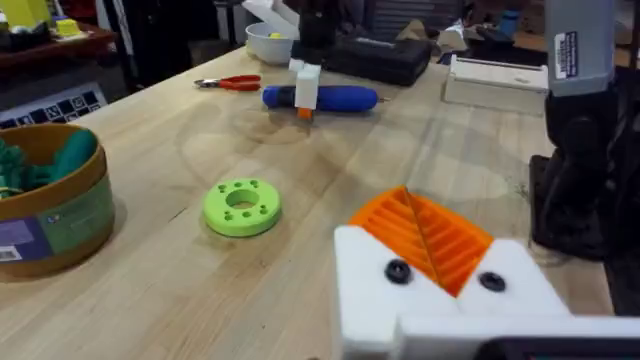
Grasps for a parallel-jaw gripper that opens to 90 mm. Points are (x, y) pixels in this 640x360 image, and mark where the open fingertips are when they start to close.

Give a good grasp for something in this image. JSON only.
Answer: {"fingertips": [[228, 251], [245, 206]]}

